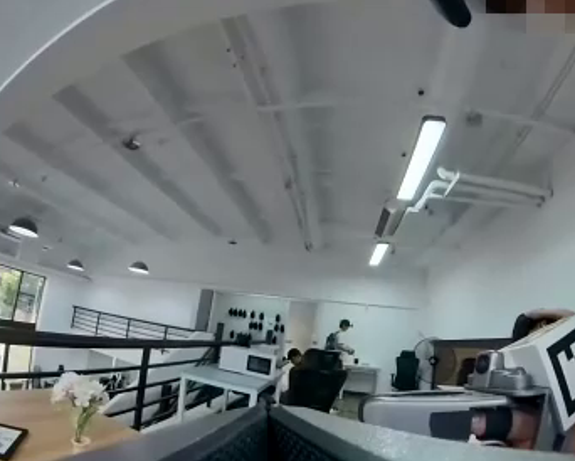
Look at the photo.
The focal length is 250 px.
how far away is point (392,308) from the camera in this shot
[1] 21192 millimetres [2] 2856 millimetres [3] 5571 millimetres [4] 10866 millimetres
3
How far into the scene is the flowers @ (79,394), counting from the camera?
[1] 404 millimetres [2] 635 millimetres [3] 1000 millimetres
1
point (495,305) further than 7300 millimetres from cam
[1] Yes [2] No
2
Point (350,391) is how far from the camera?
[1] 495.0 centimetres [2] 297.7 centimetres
1
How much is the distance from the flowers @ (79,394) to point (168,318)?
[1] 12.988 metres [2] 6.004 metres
2
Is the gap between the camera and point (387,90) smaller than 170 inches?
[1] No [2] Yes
2
